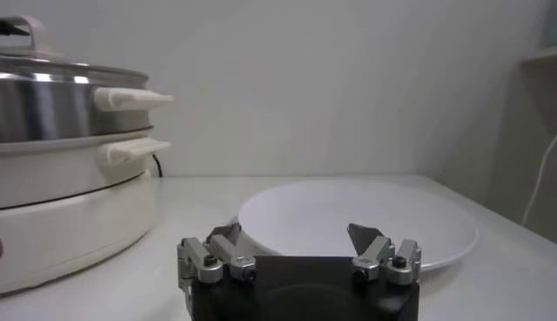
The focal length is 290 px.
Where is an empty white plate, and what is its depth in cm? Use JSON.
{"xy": [365, 214], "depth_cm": 46.0}
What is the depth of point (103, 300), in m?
0.273
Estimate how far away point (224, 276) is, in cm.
14.6
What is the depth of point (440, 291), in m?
0.275
